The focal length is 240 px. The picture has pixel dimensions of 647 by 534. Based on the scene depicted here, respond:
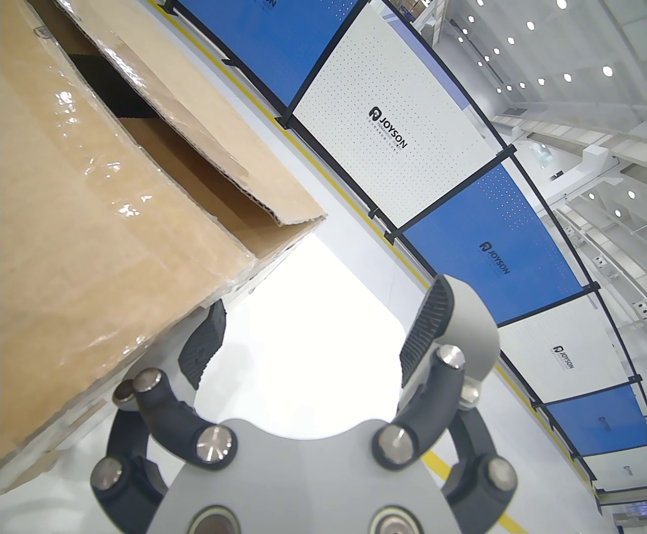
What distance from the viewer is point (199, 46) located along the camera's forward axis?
1.904m

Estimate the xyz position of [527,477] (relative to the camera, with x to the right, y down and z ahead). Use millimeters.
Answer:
(1874, 1823, 1942)

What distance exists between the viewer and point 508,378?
262.6cm

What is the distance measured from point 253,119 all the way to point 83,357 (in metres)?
2.180

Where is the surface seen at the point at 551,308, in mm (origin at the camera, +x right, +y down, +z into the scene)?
(2293, 383, 2228)

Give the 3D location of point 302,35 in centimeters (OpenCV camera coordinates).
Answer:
(-9.3, -179.9, 177.0)

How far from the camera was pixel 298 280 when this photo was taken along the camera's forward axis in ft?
1.299

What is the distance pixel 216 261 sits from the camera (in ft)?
0.323

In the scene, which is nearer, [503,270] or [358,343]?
[358,343]

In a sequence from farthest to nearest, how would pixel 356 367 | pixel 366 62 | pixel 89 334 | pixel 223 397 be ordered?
pixel 366 62, pixel 356 367, pixel 223 397, pixel 89 334

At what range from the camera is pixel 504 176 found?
1.845 meters

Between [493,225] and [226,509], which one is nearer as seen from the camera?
[226,509]

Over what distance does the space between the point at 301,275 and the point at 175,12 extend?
2969 mm

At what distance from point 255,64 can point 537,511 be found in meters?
4.537

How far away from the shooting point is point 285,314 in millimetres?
348

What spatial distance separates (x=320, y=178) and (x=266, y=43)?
3.904 feet

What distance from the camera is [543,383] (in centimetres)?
256.2

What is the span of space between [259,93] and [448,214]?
6.692 ft

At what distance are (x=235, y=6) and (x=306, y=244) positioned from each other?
2.547 meters

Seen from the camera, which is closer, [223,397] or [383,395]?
[223,397]

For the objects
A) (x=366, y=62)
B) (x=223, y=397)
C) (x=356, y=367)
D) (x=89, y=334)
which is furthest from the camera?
(x=366, y=62)

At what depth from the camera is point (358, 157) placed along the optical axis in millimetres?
2163

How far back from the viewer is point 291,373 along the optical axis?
1.020 ft
